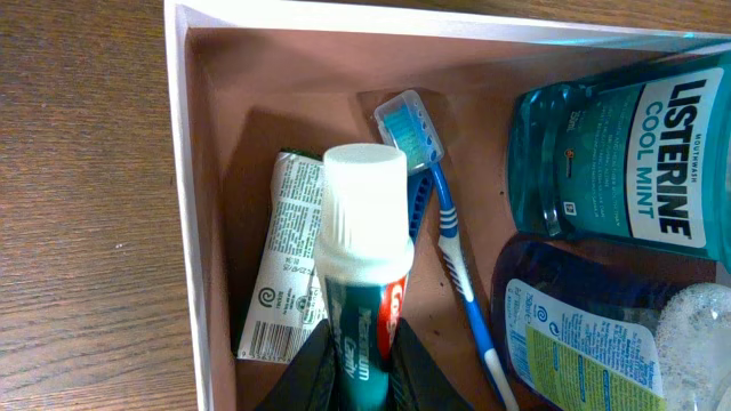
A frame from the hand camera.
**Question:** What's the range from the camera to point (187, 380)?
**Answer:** 17.1 cm.

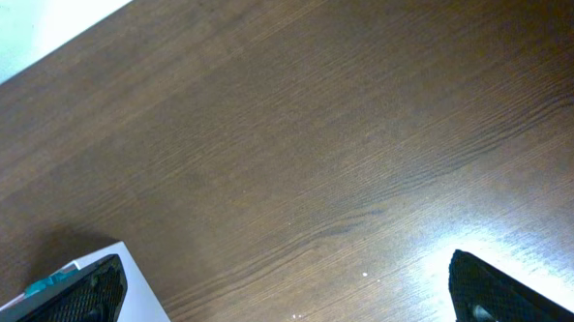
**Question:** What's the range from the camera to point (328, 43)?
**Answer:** 41.3 cm.

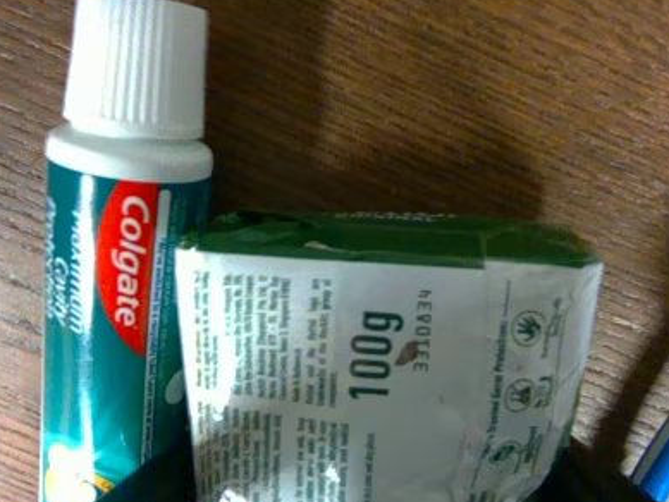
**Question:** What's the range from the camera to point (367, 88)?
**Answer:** 8.9 cm.

